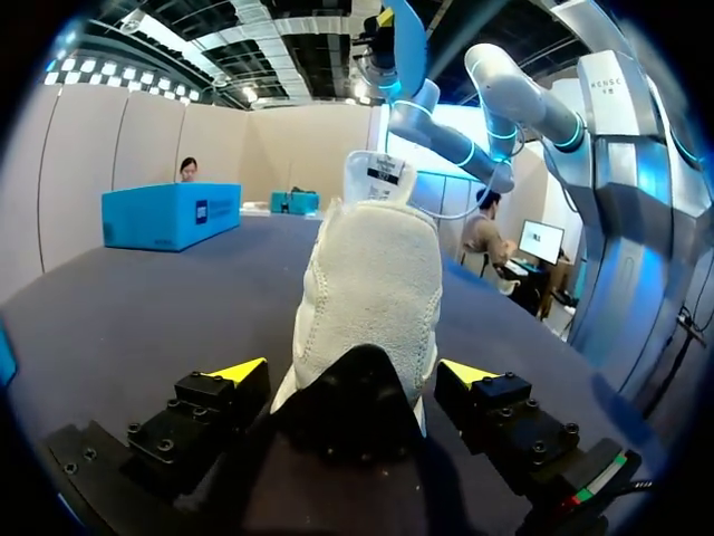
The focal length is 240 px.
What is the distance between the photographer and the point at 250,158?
227.5cm

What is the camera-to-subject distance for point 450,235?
203.7 centimetres

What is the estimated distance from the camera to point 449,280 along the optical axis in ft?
1.395

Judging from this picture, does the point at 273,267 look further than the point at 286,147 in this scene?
No

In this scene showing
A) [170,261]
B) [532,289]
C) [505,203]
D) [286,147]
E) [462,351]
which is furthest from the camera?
[286,147]

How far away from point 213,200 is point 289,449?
0.592m

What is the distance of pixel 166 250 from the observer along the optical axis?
1.225ft

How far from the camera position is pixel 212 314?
0.698ft

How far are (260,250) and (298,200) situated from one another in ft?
4.310

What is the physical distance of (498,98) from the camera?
0.296m

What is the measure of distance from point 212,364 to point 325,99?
5.963 m

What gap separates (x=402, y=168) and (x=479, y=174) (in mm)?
661

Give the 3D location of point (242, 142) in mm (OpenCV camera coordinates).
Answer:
(-1336, -1563, 2268)

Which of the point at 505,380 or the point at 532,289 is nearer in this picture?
the point at 505,380

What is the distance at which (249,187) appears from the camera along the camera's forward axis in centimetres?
238.1

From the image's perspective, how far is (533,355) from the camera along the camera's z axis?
19.9 centimetres

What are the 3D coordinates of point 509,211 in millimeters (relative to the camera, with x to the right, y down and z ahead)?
(1646, -662, 2067)

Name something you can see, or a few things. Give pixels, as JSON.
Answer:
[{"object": "shoe", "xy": [368, 280]}]
